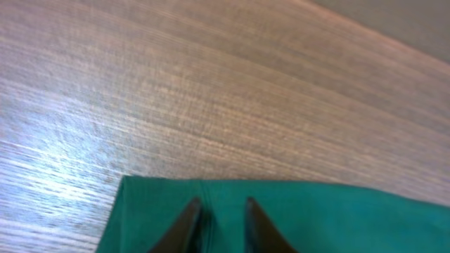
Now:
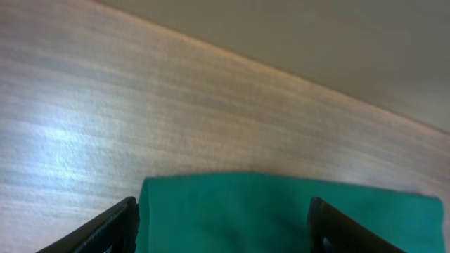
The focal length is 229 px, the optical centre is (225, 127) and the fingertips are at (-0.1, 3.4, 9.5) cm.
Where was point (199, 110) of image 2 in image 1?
[241, 65]
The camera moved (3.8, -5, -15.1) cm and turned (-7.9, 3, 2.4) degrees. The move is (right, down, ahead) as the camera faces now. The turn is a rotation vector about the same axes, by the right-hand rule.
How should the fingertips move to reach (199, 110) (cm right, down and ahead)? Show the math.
Match in image 1: (241, 65)
Lens distortion: small
Corrected for the turn = (241, 65) rotated by (7.9, -3, -2.4) degrees = (226, 29)
Shift in y = 29 - 110 = -81 px
Pixels from centre = 29 - 127 = -98 px
Depth = (focal length * move down - pixels from centre * move ahead) / shift = (229 * (-5) - (-98) * (-15.1)) / (-81) = (-1145 - 1479.8) / (-81) = -2624.8 / (-81) = 32.4 cm
Right of the camera = (x - centre x) * depth / focal length = (199 - 225) * 32.4 / 229 = -3.7 cm
Down from the camera = (y - centre y) * depth / focal length = (110 - 127) * 32.4 / 229 = -2.4 cm
From the fingertips = (right, down, depth) - fingertips = (-3.7, -2.4, 32.4) - (-0.1, 3.4, 9.5) = (-3.6, -5.8, 22.9) cm
Between the fingers? no
